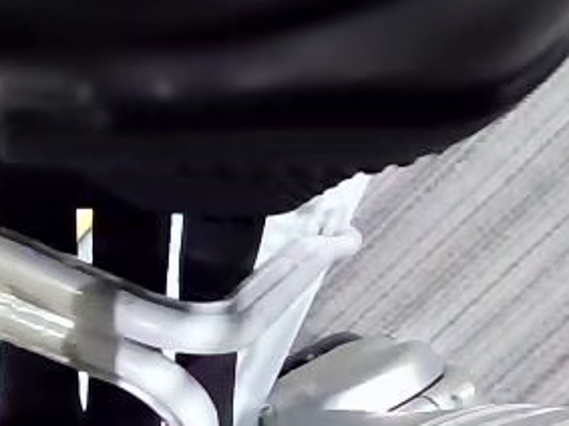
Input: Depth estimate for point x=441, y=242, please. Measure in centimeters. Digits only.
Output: 67.5
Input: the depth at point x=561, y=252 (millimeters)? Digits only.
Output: 680
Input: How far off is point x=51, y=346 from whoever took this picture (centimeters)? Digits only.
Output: 8.1
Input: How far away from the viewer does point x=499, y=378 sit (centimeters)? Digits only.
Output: 66.4
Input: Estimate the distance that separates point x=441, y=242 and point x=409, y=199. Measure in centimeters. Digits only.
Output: 5.4
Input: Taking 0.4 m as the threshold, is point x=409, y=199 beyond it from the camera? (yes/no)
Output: Yes
